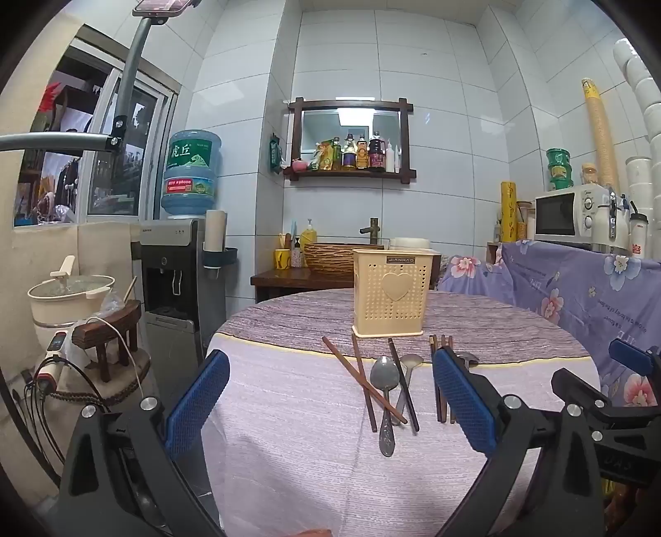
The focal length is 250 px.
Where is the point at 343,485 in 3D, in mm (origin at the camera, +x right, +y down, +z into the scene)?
(9, 159, 145)

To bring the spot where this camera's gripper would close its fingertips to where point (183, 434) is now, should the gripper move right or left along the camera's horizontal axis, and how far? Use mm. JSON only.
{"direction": "left", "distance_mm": 46}

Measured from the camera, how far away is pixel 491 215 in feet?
4.426

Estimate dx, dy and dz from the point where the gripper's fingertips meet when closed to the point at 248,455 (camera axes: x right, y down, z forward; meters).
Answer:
(-0.072, 0.120, 0.042)

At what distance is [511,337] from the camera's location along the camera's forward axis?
40.8 centimetres

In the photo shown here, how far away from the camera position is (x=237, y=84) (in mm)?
1009

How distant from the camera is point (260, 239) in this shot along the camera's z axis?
3.905 ft

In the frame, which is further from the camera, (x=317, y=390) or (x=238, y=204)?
(x=238, y=204)

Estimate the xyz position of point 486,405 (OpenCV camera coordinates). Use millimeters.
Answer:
(50, 41, 62)

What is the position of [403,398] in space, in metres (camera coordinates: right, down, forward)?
(0.084, 0.140, 0.260)

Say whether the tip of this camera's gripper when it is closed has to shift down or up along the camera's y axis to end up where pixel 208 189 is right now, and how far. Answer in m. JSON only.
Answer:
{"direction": "up", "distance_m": 0.420}

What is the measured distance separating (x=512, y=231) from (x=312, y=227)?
46.01 inches

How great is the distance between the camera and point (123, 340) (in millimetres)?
397

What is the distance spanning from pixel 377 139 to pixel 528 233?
0.994 metres

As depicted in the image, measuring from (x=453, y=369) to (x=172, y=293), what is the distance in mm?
1118

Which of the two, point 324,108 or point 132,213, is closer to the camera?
point 132,213

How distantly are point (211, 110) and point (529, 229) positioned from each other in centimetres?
182.8

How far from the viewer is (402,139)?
132.3 cm

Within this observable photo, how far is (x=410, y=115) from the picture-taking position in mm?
1311

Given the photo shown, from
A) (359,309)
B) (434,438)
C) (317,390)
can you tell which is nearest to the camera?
(434,438)

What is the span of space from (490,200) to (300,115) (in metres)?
1.330

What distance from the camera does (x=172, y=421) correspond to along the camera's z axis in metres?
0.056

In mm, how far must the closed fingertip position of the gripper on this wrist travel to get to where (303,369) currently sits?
225

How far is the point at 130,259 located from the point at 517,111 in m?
2.295

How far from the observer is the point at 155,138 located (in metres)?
0.903

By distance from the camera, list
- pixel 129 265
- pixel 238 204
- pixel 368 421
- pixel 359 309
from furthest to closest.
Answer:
pixel 238 204 > pixel 129 265 > pixel 359 309 > pixel 368 421

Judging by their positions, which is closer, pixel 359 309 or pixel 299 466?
pixel 299 466
